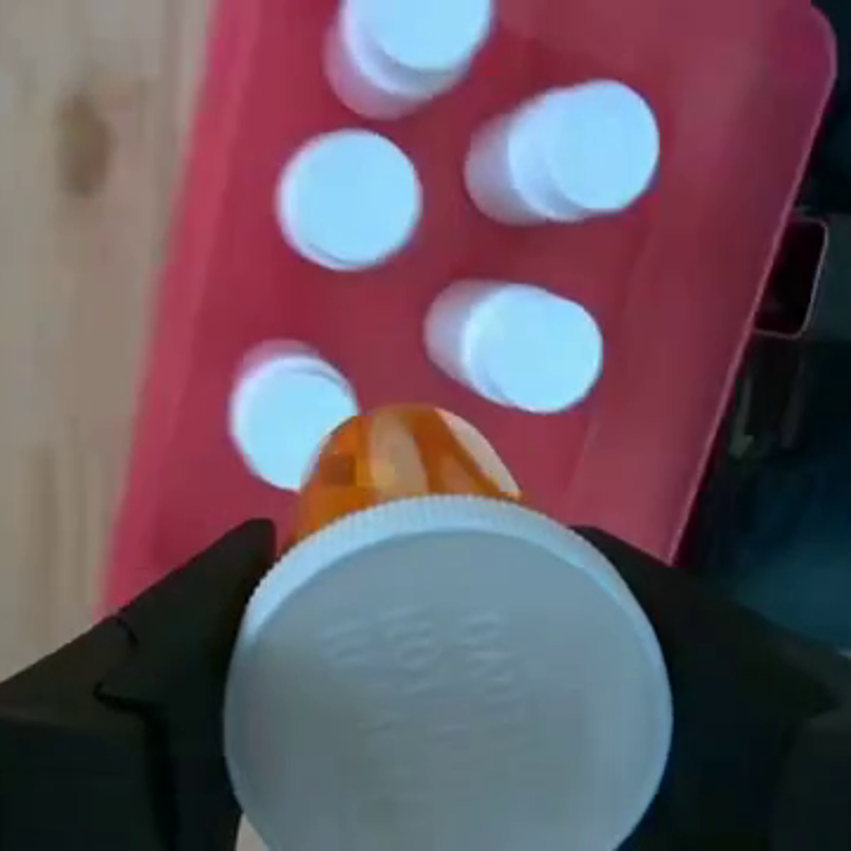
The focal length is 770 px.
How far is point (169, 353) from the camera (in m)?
0.288
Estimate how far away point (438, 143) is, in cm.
28.9
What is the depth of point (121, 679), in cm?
6.2
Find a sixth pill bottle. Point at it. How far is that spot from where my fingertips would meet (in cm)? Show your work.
Where the fingertips would meet: at (433, 565), depth ≈ 11.0 cm
Sixth pill bottle: at (426, 686), depth ≈ 7.0 cm
Ahead = object depth - fingertip depth = 7.0 - 11.0 = -4.0 cm
Right of the fingertips ≈ -0.4 cm
Down from the fingertips ≈ 0.4 cm
Straight-line distance = √(ahead² + right² + down²) = √((-4.0)² + (-0.4)² + 0.4²) = 4.0 cm
